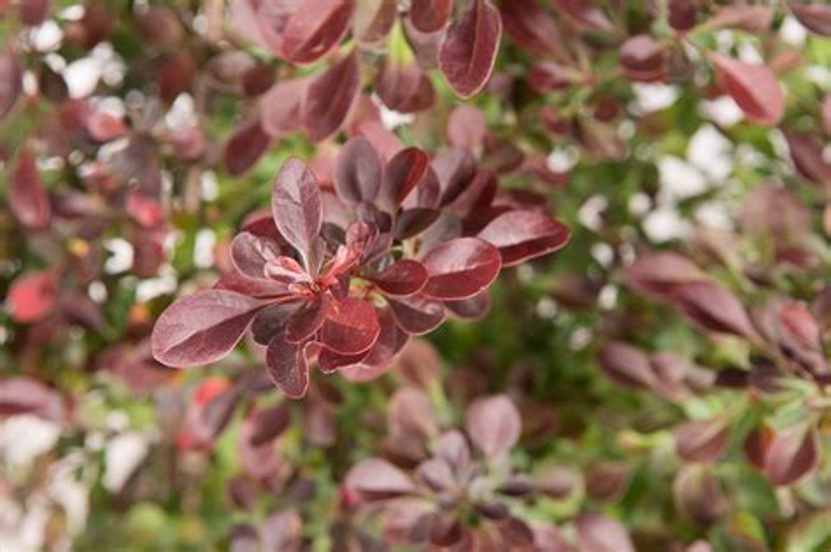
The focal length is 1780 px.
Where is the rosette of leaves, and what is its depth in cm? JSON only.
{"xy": [356, 263], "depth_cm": 35.2}
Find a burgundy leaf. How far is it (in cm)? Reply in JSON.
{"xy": [202, 326], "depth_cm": 34.9}
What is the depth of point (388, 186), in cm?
37.7
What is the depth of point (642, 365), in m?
0.476
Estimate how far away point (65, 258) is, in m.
0.529
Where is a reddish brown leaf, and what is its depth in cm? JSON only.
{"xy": [751, 88], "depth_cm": 42.5}
